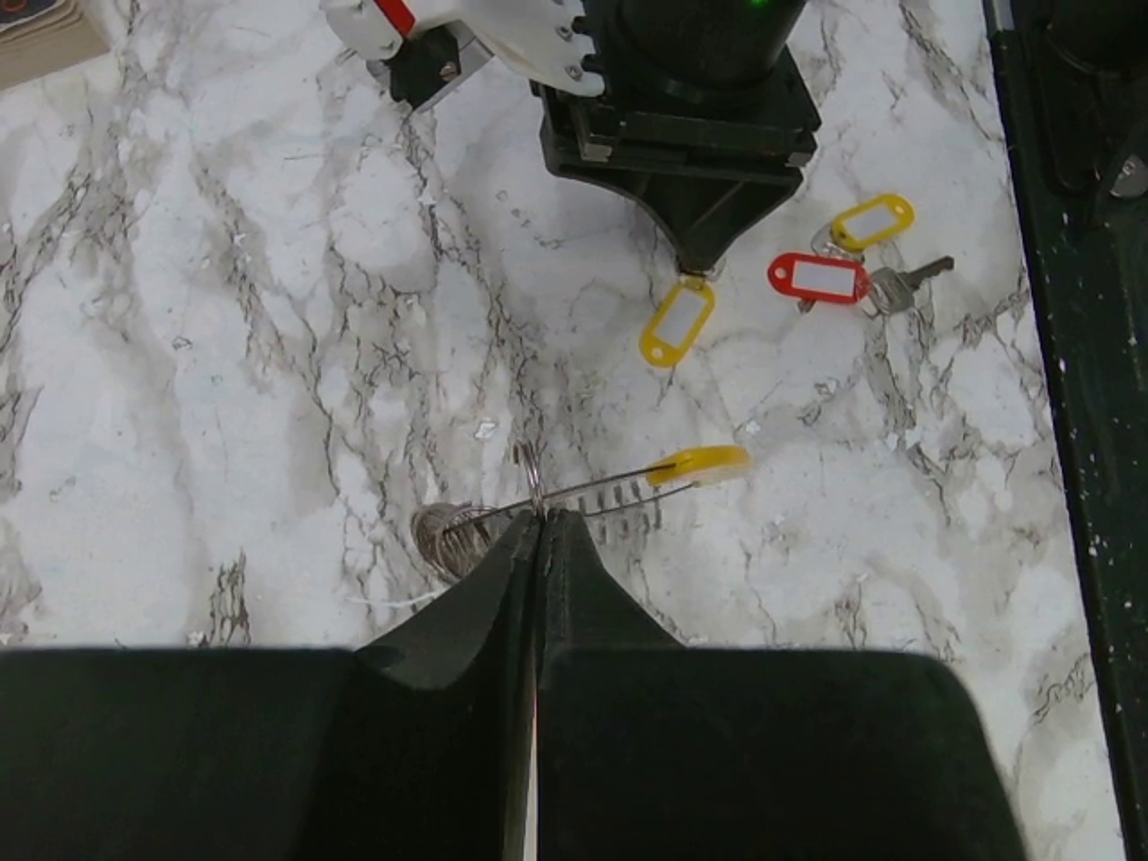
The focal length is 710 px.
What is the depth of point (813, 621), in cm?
30.7
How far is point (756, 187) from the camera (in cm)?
27.8
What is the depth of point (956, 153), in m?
0.377
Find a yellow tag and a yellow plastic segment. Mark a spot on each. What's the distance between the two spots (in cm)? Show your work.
Yellow tag: at (671, 332), depth ≈ 33.7 cm
Yellow plastic segment: at (711, 465), depth ≈ 32.0 cm
Difference in the image plane ≈ 6.5 cm
Depth difference = 33.7 − 32.0 = 1.7 cm
Total distance = √(difference in the image plane² + depth difference²) = √(6.5² + 1.7²) = 6.7 cm
